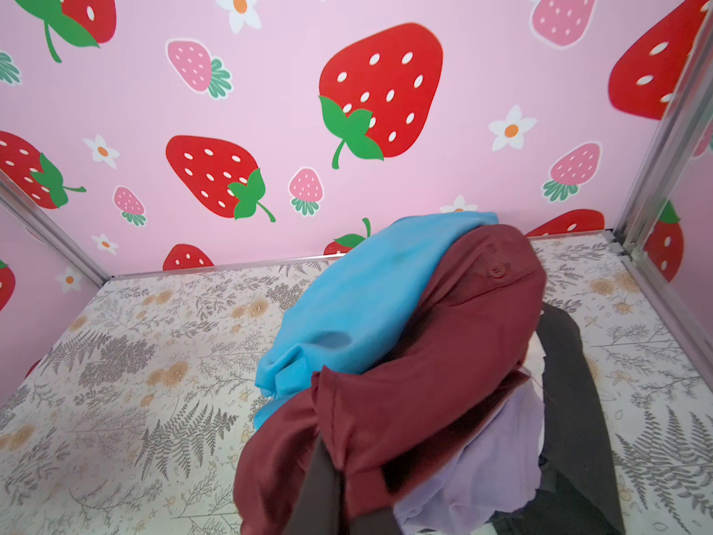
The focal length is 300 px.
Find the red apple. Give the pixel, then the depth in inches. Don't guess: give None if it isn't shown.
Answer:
None
Measure how far the lavender garment at (499, 462) and the spot at (163, 136) are from each other. (in inches)
Don't guess: give None if it isn't shown.
Answer:
26
Along the viewing direction, how far away is the spot at (648, 418)? (in inches)
Answer:
14
What's the distance from my viewpoint to the spot at (656, 394)? (in inches)
Answer:
14
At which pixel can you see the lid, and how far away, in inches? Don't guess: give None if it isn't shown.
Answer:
None
